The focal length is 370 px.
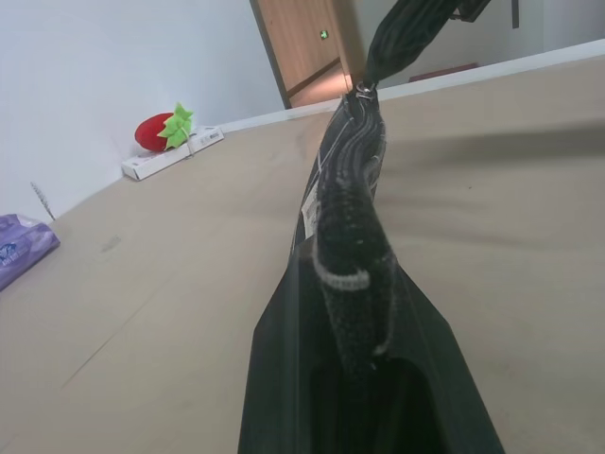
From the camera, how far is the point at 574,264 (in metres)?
0.183

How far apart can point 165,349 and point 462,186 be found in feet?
0.784

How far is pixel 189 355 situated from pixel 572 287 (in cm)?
20.7

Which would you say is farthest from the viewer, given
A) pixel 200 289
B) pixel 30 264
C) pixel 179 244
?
pixel 30 264

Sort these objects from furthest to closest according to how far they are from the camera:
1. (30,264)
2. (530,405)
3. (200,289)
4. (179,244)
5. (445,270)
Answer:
(30,264)
(179,244)
(200,289)
(445,270)
(530,405)

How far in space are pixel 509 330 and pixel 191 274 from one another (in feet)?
0.765

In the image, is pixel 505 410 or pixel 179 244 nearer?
pixel 505 410

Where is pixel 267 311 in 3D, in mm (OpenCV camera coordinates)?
(-6, 16, 71)

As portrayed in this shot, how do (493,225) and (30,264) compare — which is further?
(30,264)

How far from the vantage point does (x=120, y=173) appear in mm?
700

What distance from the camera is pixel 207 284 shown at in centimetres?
28.8

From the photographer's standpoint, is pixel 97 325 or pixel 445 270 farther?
pixel 97 325

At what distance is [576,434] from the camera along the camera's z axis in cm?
12.2

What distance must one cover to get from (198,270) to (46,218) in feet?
1.403

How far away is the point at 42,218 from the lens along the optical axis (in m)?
0.584

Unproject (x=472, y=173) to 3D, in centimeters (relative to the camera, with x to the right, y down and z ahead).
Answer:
(13.6, -4.4, 29.4)

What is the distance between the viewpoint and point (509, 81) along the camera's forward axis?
47.1cm

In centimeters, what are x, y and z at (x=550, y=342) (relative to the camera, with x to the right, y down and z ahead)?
(10.4, 4.7, 15.3)

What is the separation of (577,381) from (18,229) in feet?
1.792

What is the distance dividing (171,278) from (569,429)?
0.907 feet

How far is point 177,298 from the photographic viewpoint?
0.284m

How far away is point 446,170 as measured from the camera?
1.020ft

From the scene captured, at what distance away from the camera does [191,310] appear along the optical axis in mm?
263
